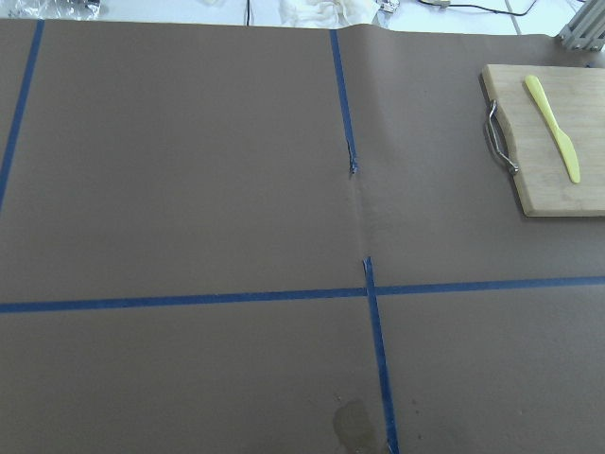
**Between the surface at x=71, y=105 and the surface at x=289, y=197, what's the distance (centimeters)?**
29.1

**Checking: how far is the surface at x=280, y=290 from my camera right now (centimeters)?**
47.4

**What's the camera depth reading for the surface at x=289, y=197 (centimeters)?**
52.1

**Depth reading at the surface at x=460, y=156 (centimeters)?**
57.8

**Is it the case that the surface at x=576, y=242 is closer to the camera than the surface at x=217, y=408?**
no

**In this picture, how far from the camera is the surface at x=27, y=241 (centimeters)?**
46.2

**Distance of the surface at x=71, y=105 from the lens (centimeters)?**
53.6

